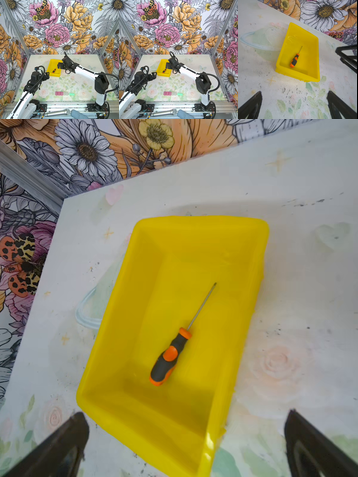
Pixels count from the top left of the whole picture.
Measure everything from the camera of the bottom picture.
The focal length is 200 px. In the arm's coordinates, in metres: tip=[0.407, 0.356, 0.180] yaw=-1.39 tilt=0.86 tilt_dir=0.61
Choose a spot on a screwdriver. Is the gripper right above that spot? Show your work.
Screwdriver: at (169, 358)
Where the gripper would land: (244, 390)
Offset right in the picture: about -0.087 m
Offset up in the picture: about 0.036 m
Picture right, in the arm's axes = (cos(yaw), sin(yaw)) = (cos(-1.39), sin(-1.39)) = (0.180, -0.984)
Picture up, in the arm's axes = (-sin(yaw), cos(yaw)) = (0.984, 0.180)
Move = offset right * picture right + offset up * picture up = -0.087 * (0.180, -0.984) + 0.036 * (0.984, 0.180) = (0.020, 0.092) m
Target = tip + move = (0.407, 0.356) + (0.020, 0.092) = (0.427, 0.448) m
Length of the move = sqrt(0.020^2 + 0.092^2) = 0.094 m
Lined up (within 0.02 m)? 0.094 >= 0.02, so no
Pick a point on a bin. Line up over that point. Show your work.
Bin: at (183, 258)
Where the gripper would land: (244, 390)
Offset right in the picture: about -0.074 m
Offset up in the picture: about 0.174 m
Picture right, in the arm's axes = (cos(yaw), sin(yaw)) = (cos(-1.39), sin(-1.39)) = (0.180, -0.984)
Picture up, in the arm's axes = (-sin(yaw), cos(yaw)) = (0.984, 0.180)
Move = offset right * picture right + offset up * picture up = -0.074 * (0.180, -0.984) + 0.174 * (0.984, 0.180) = (0.158, 0.104) m
Target = tip + move = (0.407, 0.356) + (0.158, 0.104) = (0.565, 0.460) m
Length of the move = sqrt(0.158^2 + 0.104^2) = 0.189 m
Lined up before moving (within 0.02 m)? 0.189 >= 0.02, so no
